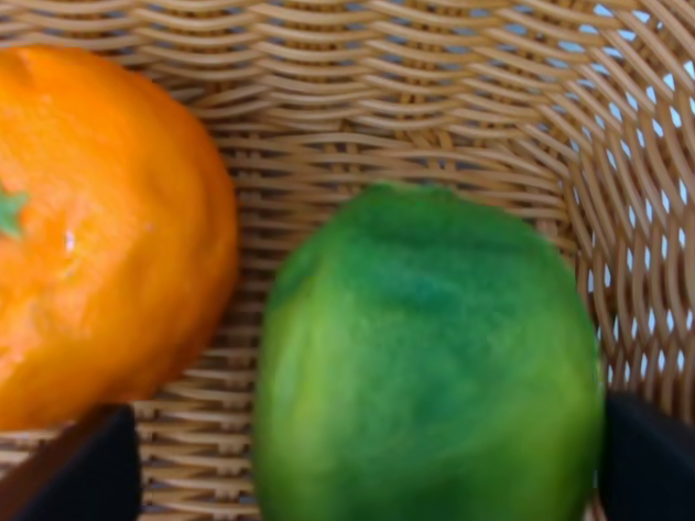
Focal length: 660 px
- the basket floor at pixel (379, 94) z-depth: 18.2cm
- the basket floor at pixel (379, 94) / the spot at pixel (64, 476) distance: 12.6cm
- depth of the spot at pixel (293, 156): 18.6cm
- range to the spot at pixel (64, 476): 9.4cm
- the spot at pixel (354, 125) z-depth: 18.7cm
- the spot at pixel (356, 126) distance from viewpoint: 18.7cm
- the spot at pixel (511, 321) distance from lens: 10.9cm
- line length the spot at pixel (354, 125) to the spot at pixel (293, 156): 1.9cm
